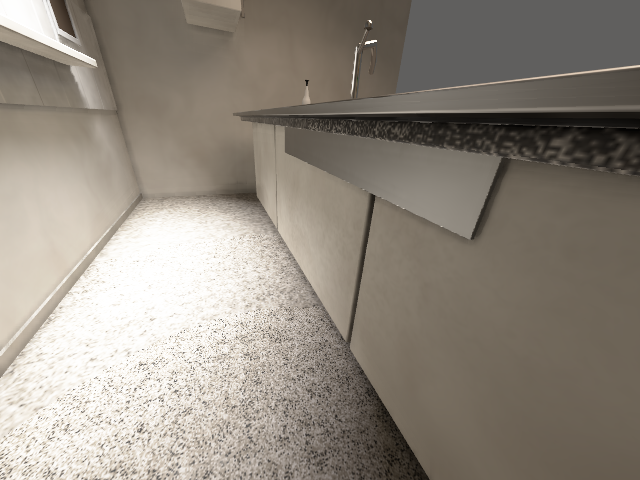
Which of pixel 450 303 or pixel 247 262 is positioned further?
pixel 247 262

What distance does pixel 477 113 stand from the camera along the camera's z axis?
0.23 meters

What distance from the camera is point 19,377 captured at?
0.86 m

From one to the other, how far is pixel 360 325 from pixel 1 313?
1401 millimetres

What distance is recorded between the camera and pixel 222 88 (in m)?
2.56

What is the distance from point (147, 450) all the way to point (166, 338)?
43.2cm

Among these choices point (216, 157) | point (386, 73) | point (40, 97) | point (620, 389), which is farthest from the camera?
point (386, 73)

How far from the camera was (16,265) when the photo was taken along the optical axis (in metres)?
1.00

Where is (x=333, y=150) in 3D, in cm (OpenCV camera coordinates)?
(5.3, -35.0, 90.6)

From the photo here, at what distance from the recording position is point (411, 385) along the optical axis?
0.67 metres

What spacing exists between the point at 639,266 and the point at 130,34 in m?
3.41

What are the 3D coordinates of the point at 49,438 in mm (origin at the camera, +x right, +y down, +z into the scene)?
(-823, 604, 705)

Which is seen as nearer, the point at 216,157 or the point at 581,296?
the point at 581,296

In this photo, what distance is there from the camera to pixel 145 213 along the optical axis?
230.9 centimetres

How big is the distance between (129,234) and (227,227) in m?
0.75

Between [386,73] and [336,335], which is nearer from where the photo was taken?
[336,335]

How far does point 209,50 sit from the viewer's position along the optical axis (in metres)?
2.39

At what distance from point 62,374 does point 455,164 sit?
4.800 feet

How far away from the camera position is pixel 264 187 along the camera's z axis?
240.2 cm

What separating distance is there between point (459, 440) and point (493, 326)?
32.3cm

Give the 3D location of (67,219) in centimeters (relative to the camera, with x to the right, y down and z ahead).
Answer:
(-148.7, -12.1, 136.5)

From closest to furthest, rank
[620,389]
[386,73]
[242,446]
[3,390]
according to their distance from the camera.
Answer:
1. [620,389]
2. [242,446]
3. [3,390]
4. [386,73]

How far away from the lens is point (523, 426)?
41.0 centimetres
